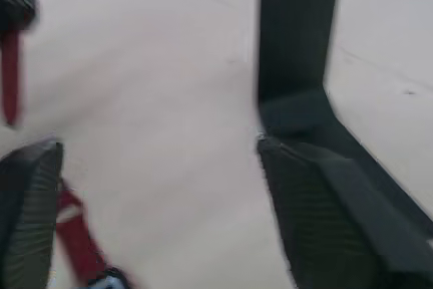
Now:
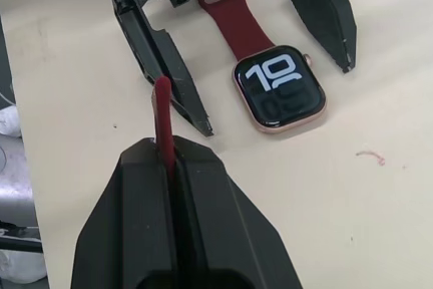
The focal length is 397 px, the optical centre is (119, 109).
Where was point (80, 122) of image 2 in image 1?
out of view
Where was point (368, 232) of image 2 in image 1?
out of view
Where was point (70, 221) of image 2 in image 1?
out of view
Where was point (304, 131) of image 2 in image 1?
out of view
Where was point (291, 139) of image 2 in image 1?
out of view
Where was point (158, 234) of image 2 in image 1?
on the gripper
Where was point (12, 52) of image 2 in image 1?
out of view
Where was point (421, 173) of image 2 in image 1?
out of view
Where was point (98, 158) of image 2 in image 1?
out of view
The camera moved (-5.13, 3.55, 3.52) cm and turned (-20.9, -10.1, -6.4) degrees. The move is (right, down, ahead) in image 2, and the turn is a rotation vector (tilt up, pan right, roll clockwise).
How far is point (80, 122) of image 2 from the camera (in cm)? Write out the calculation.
In image 1: out of view, so can't triangulate
Estimated depth ≈ 22.1 cm
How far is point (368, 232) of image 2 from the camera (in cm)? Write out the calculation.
In image 1: out of view, so can't triangulate
Estimated depth ≈ 15.6 cm
